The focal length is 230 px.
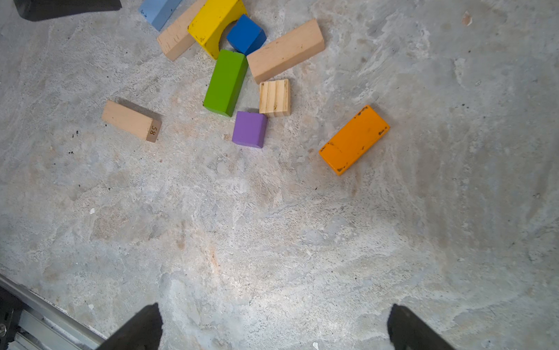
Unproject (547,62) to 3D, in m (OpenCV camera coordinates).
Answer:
(0.213, -0.083, 0.197)

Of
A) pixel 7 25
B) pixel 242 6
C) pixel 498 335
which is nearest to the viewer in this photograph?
pixel 498 335

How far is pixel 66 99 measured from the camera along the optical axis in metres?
0.322

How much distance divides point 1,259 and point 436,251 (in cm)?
56.0

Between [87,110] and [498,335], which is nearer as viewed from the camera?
[498,335]

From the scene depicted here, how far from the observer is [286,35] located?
0.238 metres

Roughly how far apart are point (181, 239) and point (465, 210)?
27.6cm

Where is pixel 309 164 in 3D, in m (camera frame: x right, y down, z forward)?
(0.029, -0.008, 0.233)

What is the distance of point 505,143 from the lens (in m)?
0.197

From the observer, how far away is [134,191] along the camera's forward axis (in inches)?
11.00

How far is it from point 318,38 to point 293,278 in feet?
0.711

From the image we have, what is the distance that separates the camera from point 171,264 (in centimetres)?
25.7

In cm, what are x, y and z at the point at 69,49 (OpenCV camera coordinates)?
(-29.6, -16.5, 32.9)

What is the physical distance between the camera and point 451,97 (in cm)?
21.0

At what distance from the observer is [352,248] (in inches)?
8.47

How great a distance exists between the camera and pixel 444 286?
0.195m

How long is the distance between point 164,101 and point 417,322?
30.6 cm

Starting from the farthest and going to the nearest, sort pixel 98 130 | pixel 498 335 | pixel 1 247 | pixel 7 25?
pixel 7 25
pixel 1 247
pixel 98 130
pixel 498 335

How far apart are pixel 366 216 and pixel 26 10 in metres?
0.300

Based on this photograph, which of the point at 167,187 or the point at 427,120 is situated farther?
the point at 167,187

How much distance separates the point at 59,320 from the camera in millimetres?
286

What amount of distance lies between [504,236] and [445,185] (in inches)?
2.16

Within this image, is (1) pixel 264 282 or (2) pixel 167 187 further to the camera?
(2) pixel 167 187
